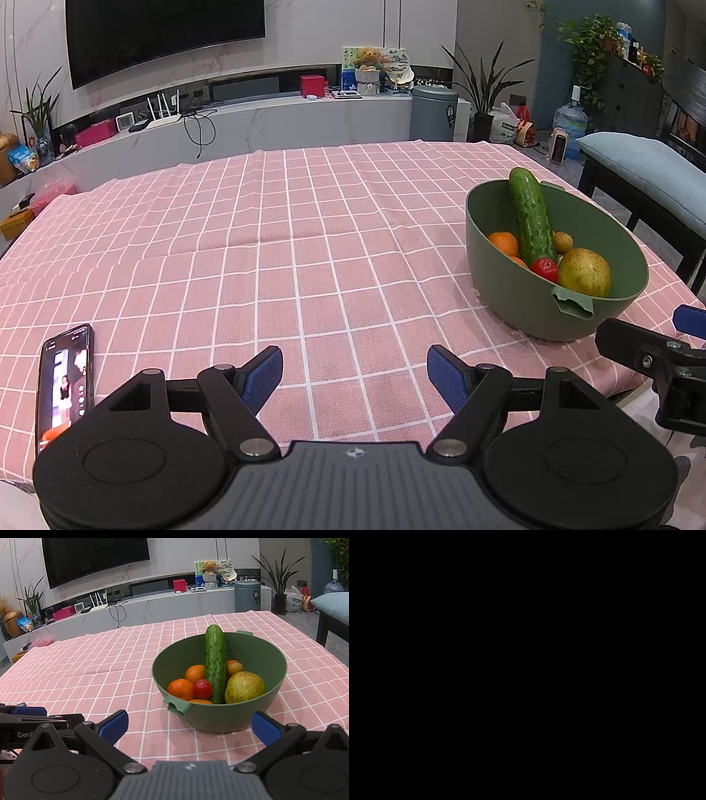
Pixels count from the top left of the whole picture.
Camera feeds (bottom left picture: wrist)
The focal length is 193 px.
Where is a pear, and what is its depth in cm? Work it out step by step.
Pixel: (244, 687)
Opposite edges: (225, 689), (264, 682)
Apparent size = sqrt((264 - 225)^2 + (689 - 682)^2) = 40 px
Real size: about 5.6 cm
Depth = focal length * real size / apparent size = 193 * 5.6 / 40 = 27.0 cm
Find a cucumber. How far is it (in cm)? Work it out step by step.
Pixel: (214, 662)
Opposite edges: (204, 664), (227, 664)
Apparent size = 227 - 204 = 23 px
Real size: about 3.5 cm
Depth = focal length * real size / apparent size = 193 * 3.5 / 23 = 29.4 cm
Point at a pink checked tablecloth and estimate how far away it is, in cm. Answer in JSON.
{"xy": [90, 668], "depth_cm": 45.8}
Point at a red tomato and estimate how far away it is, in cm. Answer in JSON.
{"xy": [202, 689], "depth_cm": 26.0}
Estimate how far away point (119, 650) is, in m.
0.54
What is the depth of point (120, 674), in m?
0.41
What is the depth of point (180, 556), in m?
1.75
